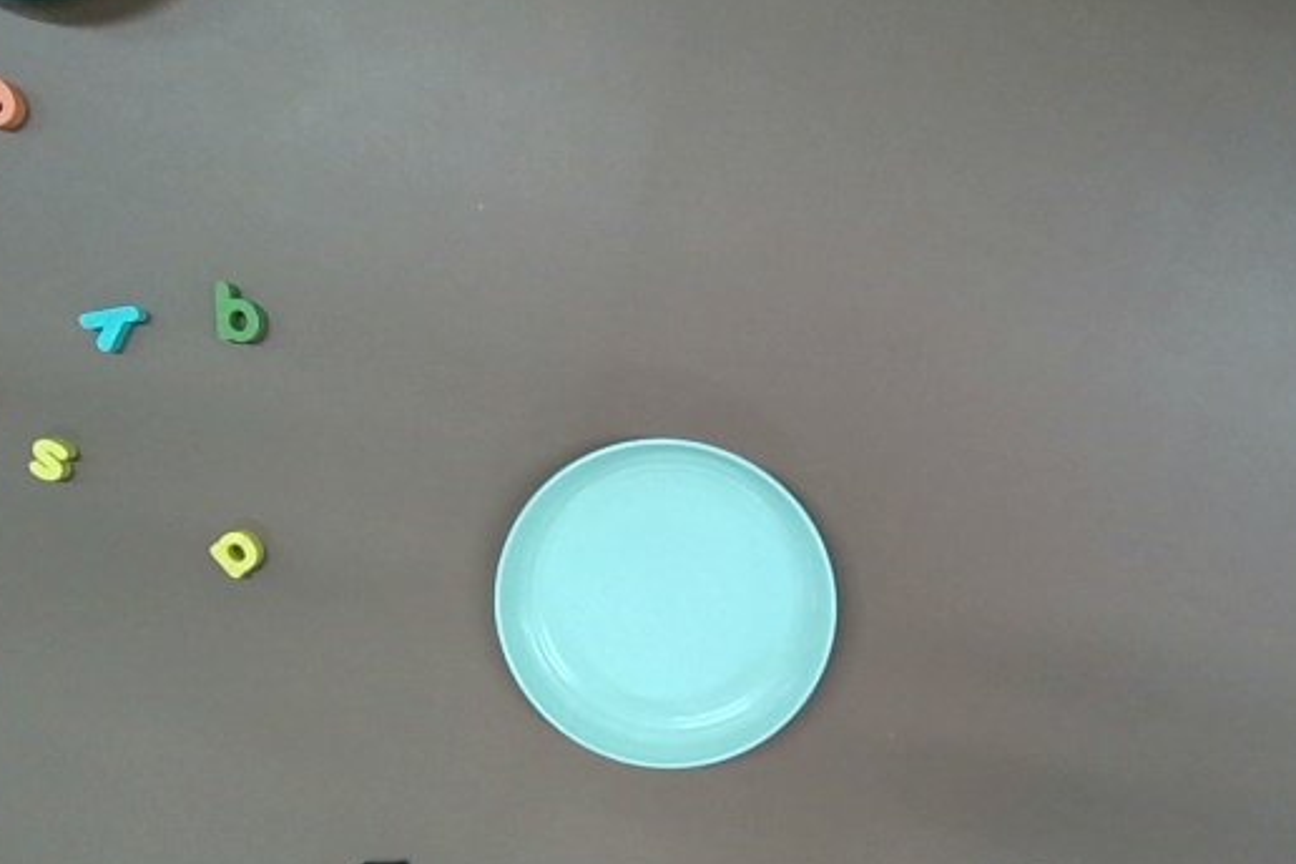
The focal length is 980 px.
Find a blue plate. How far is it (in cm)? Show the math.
Pixel: (661, 596)
Edges: (496, 604), (835, 604)
Size in the image = 835 − 496 = 339 px
Real size ≈ 19.8 cm
Distance from the camera = focal length × real size ÷ size in the image = 980 × 19.8 ÷ 339 = 57.2 cm
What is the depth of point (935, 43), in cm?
52.3
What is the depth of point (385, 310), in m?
0.556
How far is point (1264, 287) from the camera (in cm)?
54.7
